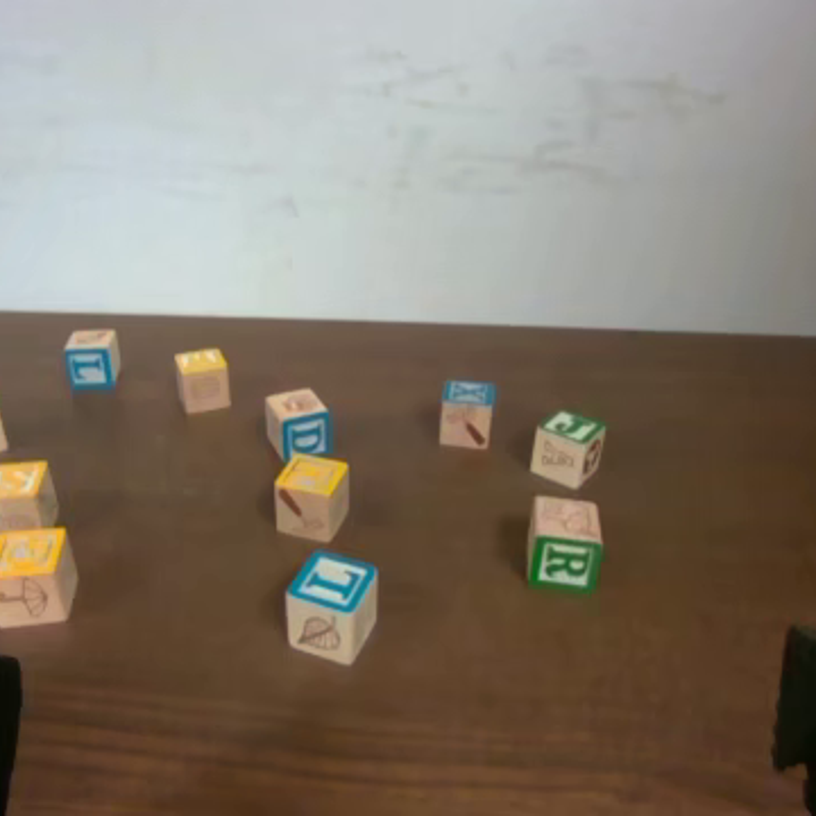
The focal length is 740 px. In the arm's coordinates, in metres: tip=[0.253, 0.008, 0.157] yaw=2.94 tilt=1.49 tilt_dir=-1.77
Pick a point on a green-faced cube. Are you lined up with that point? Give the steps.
Green-faced cube: at (570, 434)
Going straight down, the gripper lands: below the image
Offset right in the image ≈ 0.119 m
Offset up in the image ≈ 0.299 m
Image right, in the arm's axes = (cos(yaw), sin(yaw)) = (cos(2.94), sin(2.94)) = (-0.980, 0.200)
Image up, in the arm's axes = (-sin(yaw), cos(yaw)) = (-0.200, -0.980)
Move = offset right · image right + offset up · image up = 0.119 · (-0.980, 0.200) + 0.299 · (-0.200, -0.980) = (-0.176, -0.269) m
New position = tip + move = (0.253, 0.008) + (-0.176, -0.269) = (0.077, -0.261) m
Distance to move = √((-0.176)² + (-0.269)²) = 0.321 m
Lined up (within 0.02 m)? 0.321 ≥ 0.02, so no
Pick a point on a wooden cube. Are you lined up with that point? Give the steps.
Wooden cube: at (30, 576)
Going straight down, the gripper lands: below the image
Offset right in the image ≈ -0.143 m
Offset up in the image ≈ 0.172 m
Image right, in the arm's axes = (cos(yaw), sin(yaw)) = (cos(2.94), sin(2.94)) = (-0.980, 0.200)
Image up, in the arm's axes = (-sin(yaw), cos(yaw)) = (-0.200, -0.980)
Move = offset right · image right + offset up · image up = -0.143 · (-0.980, 0.200) + 0.172 · (-0.200, -0.980) = (0.106, -0.197) m
New position = tip + move = (0.253, 0.008) + (0.106, -0.197) = (0.359, -0.189) m
Distance to move = √(0.106² + (-0.197)²) = 0.224 m
Lined up (within 0.02 m)? 0.224 ≥ 0.02, so no
